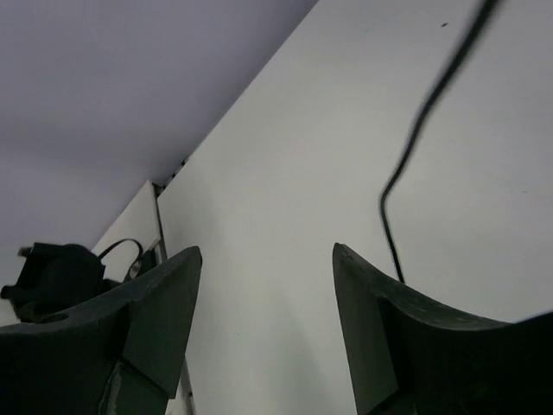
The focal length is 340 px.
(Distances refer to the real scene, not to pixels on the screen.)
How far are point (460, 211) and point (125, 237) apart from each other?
539mm

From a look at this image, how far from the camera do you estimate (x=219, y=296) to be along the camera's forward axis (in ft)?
1.169

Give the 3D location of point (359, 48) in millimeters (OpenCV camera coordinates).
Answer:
(92, -182, 383)

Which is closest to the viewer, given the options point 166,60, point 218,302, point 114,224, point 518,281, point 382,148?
point 518,281

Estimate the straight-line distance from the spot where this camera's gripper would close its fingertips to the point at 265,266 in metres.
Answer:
0.184

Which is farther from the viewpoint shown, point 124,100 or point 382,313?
point 124,100

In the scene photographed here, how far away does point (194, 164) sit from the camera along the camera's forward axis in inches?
21.54

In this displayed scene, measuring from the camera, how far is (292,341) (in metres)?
0.269

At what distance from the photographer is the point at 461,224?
22.1 centimetres

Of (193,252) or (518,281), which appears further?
(518,281)

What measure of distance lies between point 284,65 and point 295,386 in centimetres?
41.3

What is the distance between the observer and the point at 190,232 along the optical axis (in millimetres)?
460

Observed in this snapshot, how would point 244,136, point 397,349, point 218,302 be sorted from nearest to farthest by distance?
point 397,349 → point 218,302 → point 244,136

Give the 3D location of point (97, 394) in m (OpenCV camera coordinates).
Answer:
(-0.036, 0.037, 0.067)

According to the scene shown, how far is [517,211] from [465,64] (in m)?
0.140

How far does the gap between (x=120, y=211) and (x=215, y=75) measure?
0.330m

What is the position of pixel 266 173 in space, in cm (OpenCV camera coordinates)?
(-1.4, -4.3, 39.9)

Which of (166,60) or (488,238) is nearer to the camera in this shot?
(488,238)

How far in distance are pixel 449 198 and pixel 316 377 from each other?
156mm

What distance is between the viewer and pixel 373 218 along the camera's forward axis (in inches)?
10.60

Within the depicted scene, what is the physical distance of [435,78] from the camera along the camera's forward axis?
29.0cm

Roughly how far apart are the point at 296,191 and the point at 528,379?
31.1 centimetres

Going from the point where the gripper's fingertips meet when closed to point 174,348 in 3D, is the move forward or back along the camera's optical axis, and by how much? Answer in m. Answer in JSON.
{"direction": "back", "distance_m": 0.036}

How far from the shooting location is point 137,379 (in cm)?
8.5

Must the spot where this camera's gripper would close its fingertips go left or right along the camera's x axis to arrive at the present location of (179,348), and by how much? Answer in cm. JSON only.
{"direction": "left", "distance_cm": 2.9}

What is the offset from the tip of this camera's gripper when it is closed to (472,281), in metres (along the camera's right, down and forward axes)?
(0.121, 0.023, 0.053)

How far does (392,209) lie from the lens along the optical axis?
26.1cm
